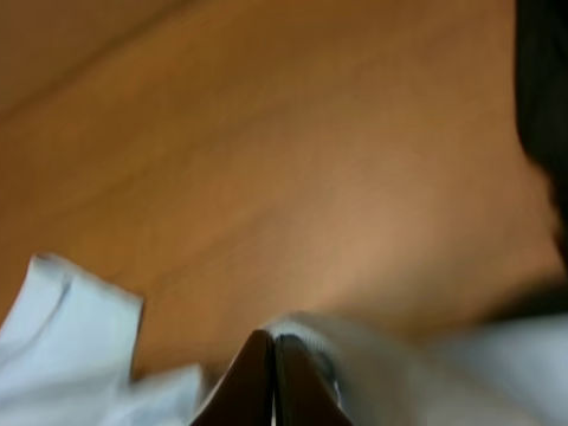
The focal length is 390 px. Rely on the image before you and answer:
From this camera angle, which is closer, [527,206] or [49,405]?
[527,206]

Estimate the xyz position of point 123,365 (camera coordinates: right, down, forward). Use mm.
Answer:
(-148, 140, 348)

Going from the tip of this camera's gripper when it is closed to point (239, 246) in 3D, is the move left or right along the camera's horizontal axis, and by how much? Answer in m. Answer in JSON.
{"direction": "left", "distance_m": 0.037}

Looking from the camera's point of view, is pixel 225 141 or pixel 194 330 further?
pixel 225 141

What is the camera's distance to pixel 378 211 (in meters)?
0.32

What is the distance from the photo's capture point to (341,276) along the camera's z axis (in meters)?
0.32

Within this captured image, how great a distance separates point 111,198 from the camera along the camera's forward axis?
389 mm

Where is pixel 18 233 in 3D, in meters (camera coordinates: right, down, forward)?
(-0.293, 0.023, 0.411)

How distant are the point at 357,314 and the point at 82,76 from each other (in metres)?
0.40

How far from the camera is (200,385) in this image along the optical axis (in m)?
0.33

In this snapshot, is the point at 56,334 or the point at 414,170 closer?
the point at 414,170

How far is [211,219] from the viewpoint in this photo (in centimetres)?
35.6

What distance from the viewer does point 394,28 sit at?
0.35m

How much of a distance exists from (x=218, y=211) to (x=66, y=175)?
0.619ft

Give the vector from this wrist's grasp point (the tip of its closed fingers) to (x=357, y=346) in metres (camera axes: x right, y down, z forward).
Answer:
(0.058, 0.065, 0.195)

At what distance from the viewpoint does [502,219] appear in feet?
0.97

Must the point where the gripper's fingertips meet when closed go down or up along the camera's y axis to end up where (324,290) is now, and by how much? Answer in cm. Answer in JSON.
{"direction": "down", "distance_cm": 2.9}

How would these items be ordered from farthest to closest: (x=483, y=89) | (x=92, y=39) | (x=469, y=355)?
(x=92, y=39) → (x=483, y=89) → (x=469, y=355)

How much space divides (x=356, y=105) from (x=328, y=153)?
0.05 m

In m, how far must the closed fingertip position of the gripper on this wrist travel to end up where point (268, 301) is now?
0.24

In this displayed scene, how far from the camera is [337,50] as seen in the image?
0.36m

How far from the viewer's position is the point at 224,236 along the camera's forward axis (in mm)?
349

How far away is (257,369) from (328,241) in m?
0.26

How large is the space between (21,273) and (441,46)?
18.54 inches

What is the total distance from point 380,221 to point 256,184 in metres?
0.12

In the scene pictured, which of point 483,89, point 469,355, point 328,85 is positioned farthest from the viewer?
point 328,85

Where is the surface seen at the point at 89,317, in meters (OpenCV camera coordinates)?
(-0.190, 0.102, 0.367)
